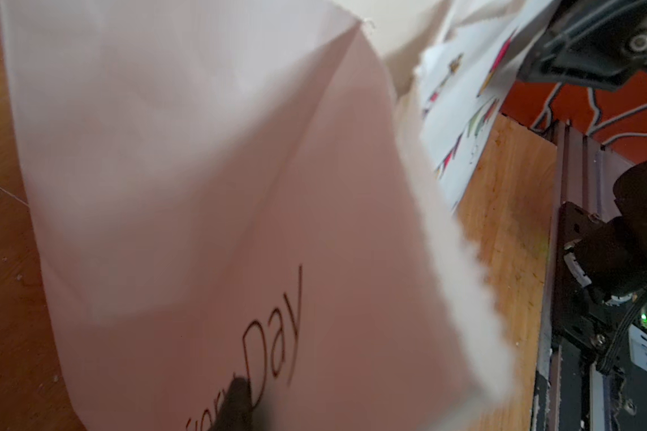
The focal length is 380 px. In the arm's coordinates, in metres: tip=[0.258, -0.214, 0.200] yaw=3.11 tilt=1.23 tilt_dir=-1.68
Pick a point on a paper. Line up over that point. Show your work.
Paper: at (189, 145)
Where the gripper would land: (269, 394)
Error right in the picture ≈ -0.027 m
Error up in the picture ≈ 0.036 m
Picture right, in the arm's axes = (cos(yaw), sin(yaw)) = (cos(3.11), sin(3.11)) = (-1.000, 0.032)
Picture up, in the arm's axes = (-sin(yaw), cos(yaw)) = (-0.032, -1.000)
Move = error right × picture right + error up × picture up = -0.027 × (-1.000, 0.032) + 0.036 × (-0.032, -1.000) = (0.026, -0.037) m
Target = tip + move = (0.258, -0.214) + (0.026, -0.037) = (0.284, -0.251) m
Distance to move = √(0.026² + (-0.037)²) = 0.045 m
Lined up to begin with (within 0.02 m)? 0.045 ≥ 0.02, so no
